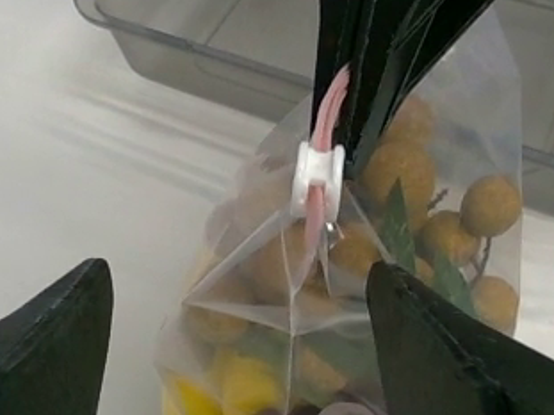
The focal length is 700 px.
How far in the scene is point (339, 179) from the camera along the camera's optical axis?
169 mm

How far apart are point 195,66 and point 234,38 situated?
0.108 metres

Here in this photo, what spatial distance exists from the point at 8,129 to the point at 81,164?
7.9 cm

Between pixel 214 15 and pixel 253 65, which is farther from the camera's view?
pixel 214 15

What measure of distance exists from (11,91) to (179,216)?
0.203m

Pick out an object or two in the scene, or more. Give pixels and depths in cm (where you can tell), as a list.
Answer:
- zip-top bag (348,348)
- white slider (321,170): 16.8 cm

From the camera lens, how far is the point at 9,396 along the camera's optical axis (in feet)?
0.278

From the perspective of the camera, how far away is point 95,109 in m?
0.562

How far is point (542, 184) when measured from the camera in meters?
0.438

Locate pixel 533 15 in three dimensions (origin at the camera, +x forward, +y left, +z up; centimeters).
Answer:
(58.6, -21.6, 16.2)

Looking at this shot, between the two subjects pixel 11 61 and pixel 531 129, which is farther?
pixel 11 61

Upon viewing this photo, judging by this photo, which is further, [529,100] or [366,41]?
[529,100]

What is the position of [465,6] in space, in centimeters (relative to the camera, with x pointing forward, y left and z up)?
(19.0, -5.2, 5.5)

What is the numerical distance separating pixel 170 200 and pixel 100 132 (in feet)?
0.302

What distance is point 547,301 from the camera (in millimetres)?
445

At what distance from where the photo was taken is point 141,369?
0.436 m

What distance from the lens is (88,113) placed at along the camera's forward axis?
0.560 metres

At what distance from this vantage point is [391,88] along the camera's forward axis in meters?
0.180
